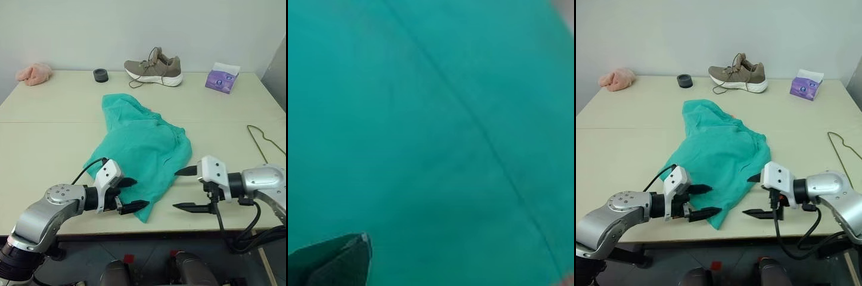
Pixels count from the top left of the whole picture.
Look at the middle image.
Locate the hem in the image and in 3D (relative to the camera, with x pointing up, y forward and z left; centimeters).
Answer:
(570, 278), at (-2.8, 10.6, -2.9)

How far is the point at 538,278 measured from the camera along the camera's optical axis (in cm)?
10.6

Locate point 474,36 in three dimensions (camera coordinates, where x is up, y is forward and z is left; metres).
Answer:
(0.027, 0.137, -0.011)

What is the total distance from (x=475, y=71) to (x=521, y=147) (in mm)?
23

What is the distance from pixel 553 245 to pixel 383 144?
0.138 feet

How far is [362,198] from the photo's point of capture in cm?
11.1

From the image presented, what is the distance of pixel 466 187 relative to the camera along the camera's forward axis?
0.370ft

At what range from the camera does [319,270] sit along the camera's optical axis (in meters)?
0.080

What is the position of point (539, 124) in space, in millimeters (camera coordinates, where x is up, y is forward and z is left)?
(4, 127, -27)

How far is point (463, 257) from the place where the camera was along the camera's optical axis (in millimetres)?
107

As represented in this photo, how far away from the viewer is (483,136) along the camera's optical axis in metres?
0.119

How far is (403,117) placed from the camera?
12.0 centimetres

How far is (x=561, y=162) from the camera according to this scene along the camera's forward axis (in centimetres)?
12.0
